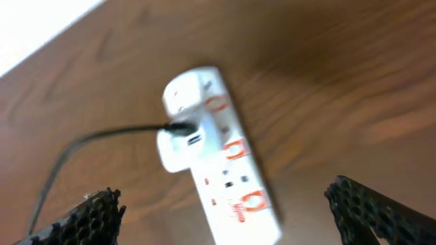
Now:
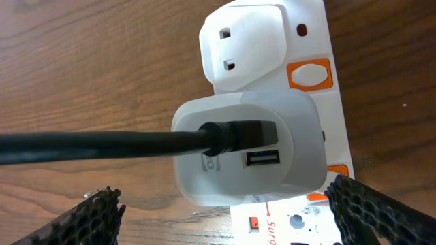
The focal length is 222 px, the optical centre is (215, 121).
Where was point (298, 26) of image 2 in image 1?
[208, 82]
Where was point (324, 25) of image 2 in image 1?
[218, 81]
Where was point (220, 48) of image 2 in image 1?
[173, 100]
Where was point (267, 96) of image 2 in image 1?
[193, 115]
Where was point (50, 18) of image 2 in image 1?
[69, 102]
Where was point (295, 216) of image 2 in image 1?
[224, 170]
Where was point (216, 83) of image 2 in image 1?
[176, 116]
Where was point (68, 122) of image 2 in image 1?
[90, 165]
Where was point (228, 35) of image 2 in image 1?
[177, 93]
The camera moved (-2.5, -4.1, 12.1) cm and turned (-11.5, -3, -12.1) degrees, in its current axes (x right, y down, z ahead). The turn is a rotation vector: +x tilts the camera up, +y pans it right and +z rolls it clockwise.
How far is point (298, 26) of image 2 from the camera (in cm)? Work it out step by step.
Same point in image 1: (208, 82)
Lens distortion: small
Without the rotation = (208, 82) rotated by (11.5, 3, 12.1) degrees = (233, 35)
Parallax in x = 233 - 298 = -65 px
Pixels from centre = 233 - 215 = 18 px
Depth = (focal length * move right - pixels from centre * move ahead) / parallax = (222 * (-2.5) - 18 * 12.1) / (-65) = (-555 - 217.8) / (-65) = -772.8 / (-65) = 11.9 cm
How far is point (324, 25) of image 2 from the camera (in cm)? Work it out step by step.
Same point in image 1: (218, 81)
Lens distortion: small
Without the rotation = (218, 81) rotated by (11.5, 3, 12.1) degrees = (244, 36)
Parallax in x = 244 - 324 = -80 px
Pixels from centre = 244 - 215 = 29 px
Depth = (focal length * move right - pixels from centre * move ahead) / parallax = (222 * (-2.5) - 29 * 12.1) / (-80) = (-555 - 350.9) / (-80) = -905.9 / (-80) = 11.3 cm
